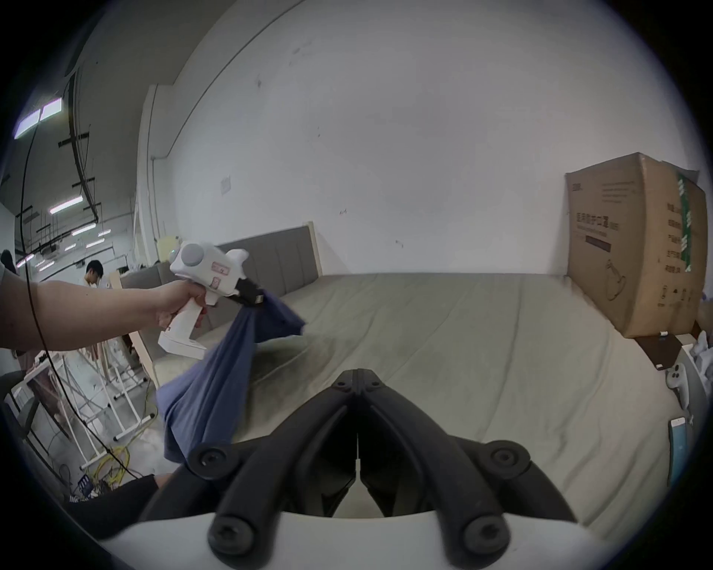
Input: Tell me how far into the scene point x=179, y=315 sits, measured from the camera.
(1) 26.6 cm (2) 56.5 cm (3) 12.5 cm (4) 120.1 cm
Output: (1)
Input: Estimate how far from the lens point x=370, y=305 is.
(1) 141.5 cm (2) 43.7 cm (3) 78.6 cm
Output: (3)
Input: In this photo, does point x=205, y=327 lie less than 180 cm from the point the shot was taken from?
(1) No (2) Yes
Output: (2)
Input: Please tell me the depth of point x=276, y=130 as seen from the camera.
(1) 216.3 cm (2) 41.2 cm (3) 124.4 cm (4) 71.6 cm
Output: (3)
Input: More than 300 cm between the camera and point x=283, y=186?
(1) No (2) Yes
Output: (1)
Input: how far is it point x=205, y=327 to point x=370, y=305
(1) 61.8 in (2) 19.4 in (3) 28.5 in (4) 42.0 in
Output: (3)
